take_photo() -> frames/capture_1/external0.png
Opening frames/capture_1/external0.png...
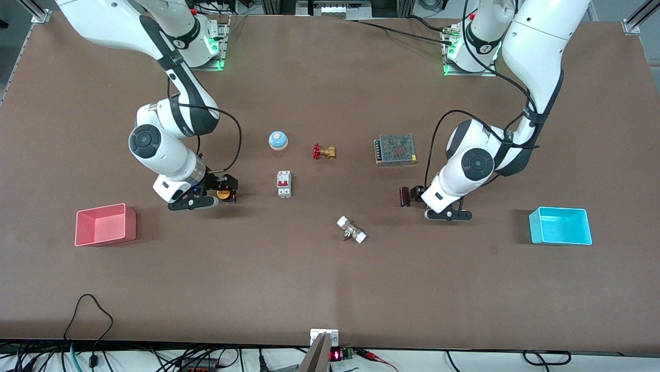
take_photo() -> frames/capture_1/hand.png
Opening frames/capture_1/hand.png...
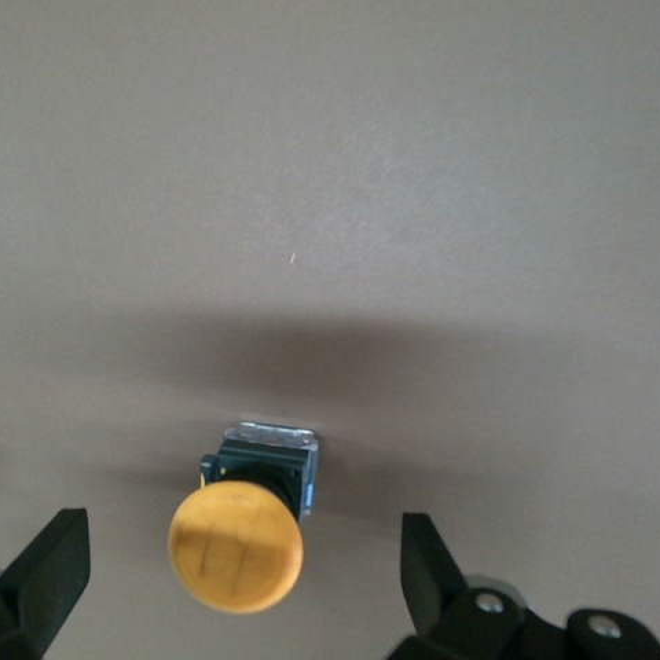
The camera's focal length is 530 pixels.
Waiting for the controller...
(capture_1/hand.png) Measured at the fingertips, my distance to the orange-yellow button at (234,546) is 2.0 centimetres.
